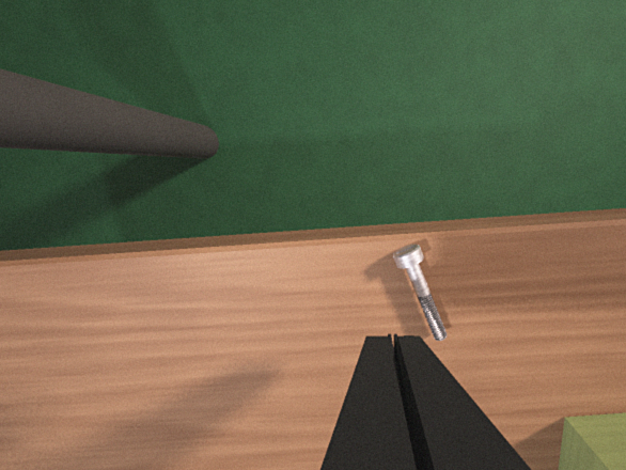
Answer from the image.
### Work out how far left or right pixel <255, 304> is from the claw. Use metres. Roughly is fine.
0.06m left

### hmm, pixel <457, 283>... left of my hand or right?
right

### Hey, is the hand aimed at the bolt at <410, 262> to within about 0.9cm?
no

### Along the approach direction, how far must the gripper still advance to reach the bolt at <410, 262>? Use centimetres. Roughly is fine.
3cm

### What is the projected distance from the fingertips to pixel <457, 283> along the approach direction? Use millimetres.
39mm

